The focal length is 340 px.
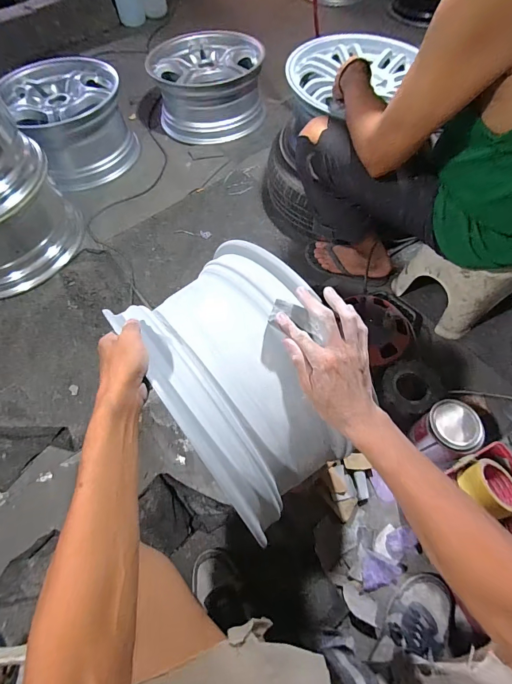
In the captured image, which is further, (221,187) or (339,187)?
(221,187)

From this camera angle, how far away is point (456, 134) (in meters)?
0.587

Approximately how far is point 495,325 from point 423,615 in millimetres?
698

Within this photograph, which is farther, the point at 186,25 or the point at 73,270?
the point at 186,25

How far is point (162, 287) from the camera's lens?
101.0 centimetres

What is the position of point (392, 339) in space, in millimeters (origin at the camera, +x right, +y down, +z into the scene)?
(328, -6, 819)

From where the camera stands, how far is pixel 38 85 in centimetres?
120.0

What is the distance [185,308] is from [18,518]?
650 mm

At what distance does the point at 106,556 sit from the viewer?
0.291m

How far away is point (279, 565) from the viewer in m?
0.661

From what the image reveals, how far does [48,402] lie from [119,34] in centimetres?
203.6

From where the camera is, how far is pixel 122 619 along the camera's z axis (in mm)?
287

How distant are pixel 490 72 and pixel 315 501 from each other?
0.765 metres

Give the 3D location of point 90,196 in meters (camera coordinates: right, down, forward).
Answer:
(-0.589, -0.515, 1.211)

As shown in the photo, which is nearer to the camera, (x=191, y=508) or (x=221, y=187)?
(x=191, y=508)

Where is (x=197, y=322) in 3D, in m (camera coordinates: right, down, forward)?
(-0.081, -0.027, 0.473)

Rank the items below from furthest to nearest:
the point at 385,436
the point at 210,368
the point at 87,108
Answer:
the point at 87,108
the point at 210,368
the point at 385,436

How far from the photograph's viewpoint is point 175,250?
1075 millimetres

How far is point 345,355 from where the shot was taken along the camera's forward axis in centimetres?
40.0

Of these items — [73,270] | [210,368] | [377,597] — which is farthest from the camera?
[73,270]

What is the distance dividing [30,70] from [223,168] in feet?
2.630

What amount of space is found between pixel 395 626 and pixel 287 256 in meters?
0.900

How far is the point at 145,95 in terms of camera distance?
4.982ft
